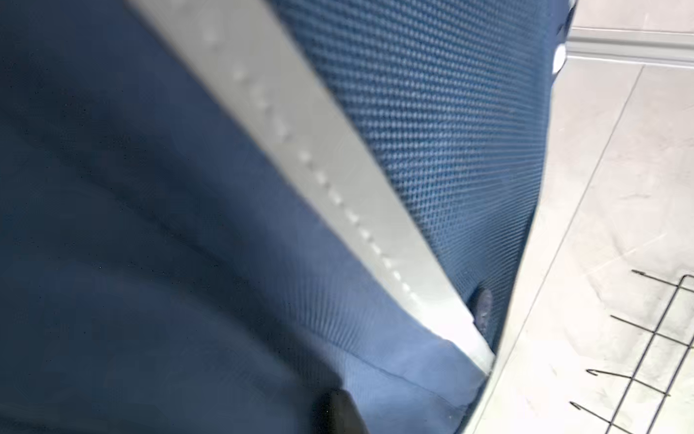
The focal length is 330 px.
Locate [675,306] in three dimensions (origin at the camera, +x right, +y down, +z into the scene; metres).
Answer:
(0.504, 0.133, 0.603)

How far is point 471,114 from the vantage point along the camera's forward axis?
3.59 inches

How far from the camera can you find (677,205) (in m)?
0.620

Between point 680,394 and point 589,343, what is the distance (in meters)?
0.116

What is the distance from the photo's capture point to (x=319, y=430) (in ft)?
0.263

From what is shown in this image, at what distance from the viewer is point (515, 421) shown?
26.28 inches

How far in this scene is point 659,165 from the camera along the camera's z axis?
63.5 centimetres

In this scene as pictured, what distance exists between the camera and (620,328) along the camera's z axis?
2.055 ft

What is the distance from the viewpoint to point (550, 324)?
666 millimetres

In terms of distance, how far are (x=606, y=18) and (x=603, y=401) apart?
0.594 meters

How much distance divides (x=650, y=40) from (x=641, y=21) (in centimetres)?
4.0

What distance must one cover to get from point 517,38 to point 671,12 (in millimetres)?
674

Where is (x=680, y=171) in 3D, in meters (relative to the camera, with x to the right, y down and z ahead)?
(0.523, -0.066, 0.623)

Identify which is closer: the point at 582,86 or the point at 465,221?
the point at 465,221

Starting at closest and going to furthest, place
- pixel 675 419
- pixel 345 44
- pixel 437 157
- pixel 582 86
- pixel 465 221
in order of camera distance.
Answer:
pixel 345 44 → pixel 437 157 → pixel 465 221 → pixel 675 419 → pixel 582 86

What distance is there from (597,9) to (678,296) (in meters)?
0.444

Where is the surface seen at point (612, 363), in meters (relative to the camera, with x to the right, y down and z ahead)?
(0.435, 0.230, 0.623)

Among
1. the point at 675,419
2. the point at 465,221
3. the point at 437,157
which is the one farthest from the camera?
the point at 675,419

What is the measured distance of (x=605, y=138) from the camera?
0.667m

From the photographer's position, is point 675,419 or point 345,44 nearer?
point 345,44

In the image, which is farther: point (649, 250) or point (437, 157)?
point (649, 250)

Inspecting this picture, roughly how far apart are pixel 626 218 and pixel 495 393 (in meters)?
0.369

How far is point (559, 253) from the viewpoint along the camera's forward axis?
67.5 cm
